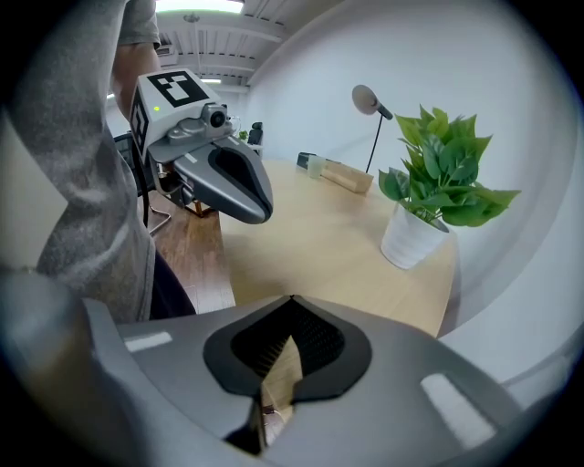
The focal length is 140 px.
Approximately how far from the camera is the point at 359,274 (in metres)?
0.185

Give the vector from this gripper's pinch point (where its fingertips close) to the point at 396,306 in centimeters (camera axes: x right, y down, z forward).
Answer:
(14.4, 4.6, 3.8)

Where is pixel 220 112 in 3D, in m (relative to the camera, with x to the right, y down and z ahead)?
(-0.073, -0.120, 0.104)

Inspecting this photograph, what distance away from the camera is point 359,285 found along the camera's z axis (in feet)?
0.552

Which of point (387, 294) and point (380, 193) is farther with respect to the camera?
point (380, 193)

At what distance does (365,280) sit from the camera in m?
0.177

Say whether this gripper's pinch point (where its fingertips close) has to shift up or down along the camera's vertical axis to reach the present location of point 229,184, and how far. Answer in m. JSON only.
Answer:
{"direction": "up", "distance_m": 0.096}

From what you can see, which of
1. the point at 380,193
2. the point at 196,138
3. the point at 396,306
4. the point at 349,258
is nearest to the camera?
the point at 196,138

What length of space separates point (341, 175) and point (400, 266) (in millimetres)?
463

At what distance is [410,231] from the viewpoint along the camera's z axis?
16.9 cm

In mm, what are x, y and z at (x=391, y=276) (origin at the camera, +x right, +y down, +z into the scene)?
(157, 72, 186)

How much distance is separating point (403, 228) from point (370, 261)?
7.6cm

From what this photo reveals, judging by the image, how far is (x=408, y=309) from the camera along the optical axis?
0.457 feet

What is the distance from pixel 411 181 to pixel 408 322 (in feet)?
0.622

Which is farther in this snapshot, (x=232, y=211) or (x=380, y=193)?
(x=380, y=193)

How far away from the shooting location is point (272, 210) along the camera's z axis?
0.460 feet

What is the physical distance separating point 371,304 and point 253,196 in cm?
18.6

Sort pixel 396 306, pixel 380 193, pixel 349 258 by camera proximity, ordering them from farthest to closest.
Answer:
pixel 380 193, pixel 349 258, pixel 396 306

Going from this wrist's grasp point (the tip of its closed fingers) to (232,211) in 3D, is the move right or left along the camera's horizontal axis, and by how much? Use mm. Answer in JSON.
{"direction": "left", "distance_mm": 49}

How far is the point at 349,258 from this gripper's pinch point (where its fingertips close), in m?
0.143

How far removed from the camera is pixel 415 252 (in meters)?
0.175

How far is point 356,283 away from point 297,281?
0.081 meters

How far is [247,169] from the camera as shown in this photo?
140mm

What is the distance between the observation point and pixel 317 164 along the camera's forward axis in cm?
56.3

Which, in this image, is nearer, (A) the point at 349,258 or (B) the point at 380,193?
(A) the point at 349,258

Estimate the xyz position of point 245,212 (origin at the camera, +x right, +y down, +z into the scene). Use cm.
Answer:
(-4.4, -1.8, 12.1)

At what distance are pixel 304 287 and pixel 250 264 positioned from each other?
0.243 ft
